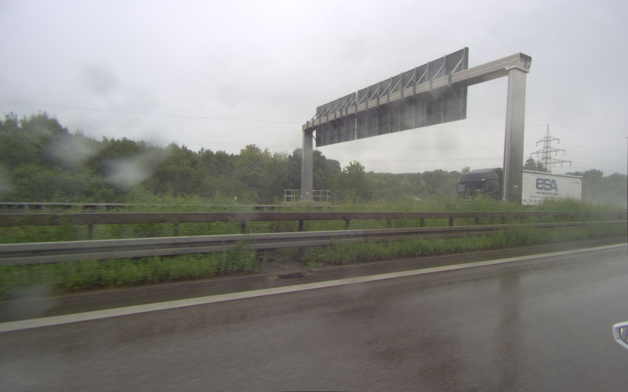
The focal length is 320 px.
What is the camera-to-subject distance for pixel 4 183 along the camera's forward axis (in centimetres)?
2179

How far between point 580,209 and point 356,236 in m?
12.1

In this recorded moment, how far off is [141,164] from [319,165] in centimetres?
2486

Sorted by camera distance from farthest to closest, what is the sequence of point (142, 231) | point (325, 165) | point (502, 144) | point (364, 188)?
point (364, 188) → point (325, 165) → point (502, 144) → point (142, 231)

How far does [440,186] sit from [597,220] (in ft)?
25.8

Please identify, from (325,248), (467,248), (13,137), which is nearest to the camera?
(325,248)

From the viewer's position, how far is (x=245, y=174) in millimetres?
50282

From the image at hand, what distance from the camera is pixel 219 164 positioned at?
60.2 meters

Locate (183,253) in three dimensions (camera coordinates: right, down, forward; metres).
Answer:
(-2.40, 0.94, 5.79)

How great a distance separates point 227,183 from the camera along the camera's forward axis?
46893 mm

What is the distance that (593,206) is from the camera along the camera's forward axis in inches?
629

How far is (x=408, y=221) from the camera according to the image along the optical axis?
8.94 m

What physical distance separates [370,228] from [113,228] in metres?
5.44

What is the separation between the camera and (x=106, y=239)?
5.22 metres

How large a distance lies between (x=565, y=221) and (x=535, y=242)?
3.57m

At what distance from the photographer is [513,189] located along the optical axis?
14.8 meters

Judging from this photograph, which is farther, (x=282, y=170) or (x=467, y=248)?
(x=282, y=170)

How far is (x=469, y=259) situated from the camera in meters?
7.99

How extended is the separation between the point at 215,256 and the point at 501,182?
44.4 ft

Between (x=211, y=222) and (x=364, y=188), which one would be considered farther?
(x=364, y=188)

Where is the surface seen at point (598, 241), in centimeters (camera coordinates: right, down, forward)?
(1232, 181, 1407)

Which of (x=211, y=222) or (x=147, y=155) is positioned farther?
(x=147, y=155)

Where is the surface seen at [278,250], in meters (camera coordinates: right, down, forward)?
(-0.98, 1.28, 8.25)
